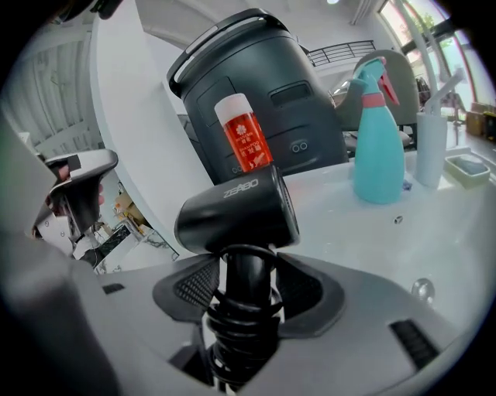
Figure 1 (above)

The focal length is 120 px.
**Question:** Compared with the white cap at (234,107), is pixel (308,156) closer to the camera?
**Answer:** no

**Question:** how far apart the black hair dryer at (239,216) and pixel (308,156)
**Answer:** 34.5 cm

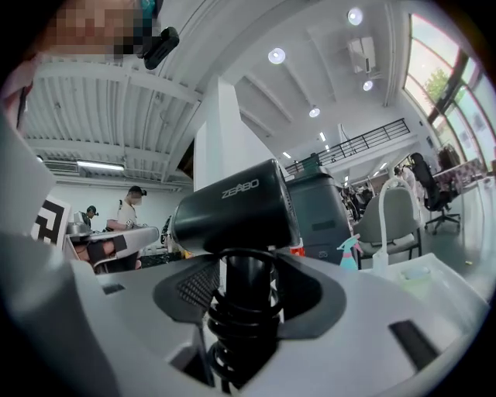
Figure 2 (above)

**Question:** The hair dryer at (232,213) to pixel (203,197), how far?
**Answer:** 3.4 cm

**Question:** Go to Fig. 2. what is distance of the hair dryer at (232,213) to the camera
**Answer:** 8.9 cm

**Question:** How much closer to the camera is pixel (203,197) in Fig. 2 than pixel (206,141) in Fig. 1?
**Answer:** 32.8 cm

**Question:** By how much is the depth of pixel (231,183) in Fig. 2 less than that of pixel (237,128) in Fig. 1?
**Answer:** 6.6 cm

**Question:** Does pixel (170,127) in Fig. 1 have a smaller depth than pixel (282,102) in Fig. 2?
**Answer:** yes

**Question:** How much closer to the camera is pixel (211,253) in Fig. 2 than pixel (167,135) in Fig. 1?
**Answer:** 20.7 cm

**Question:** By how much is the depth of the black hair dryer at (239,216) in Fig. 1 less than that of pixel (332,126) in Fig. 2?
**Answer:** 438.3 cm

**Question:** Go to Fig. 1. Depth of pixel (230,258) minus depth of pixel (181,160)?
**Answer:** -25.7 cm

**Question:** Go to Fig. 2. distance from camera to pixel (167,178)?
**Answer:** 302.0 cm

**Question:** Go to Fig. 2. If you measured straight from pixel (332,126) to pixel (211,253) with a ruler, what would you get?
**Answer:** 695.1 cm

